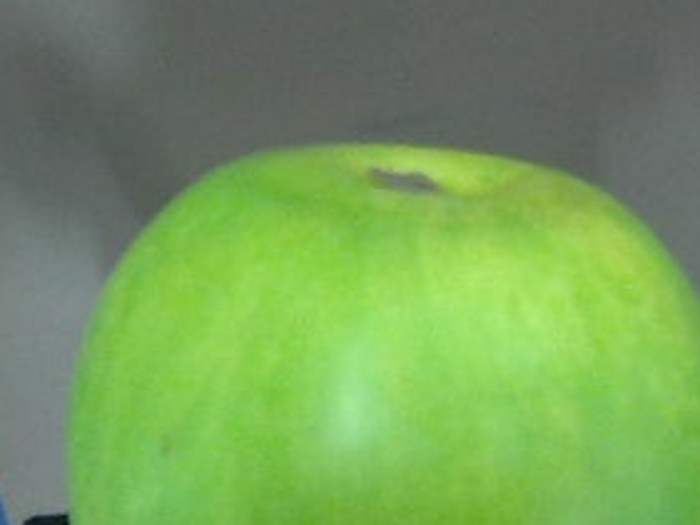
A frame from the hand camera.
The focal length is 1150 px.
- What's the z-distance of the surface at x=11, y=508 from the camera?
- ~22.0 cm
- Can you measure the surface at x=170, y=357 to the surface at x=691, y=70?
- ~10.8 cm
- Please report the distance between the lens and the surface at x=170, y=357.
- ~14.0 cm
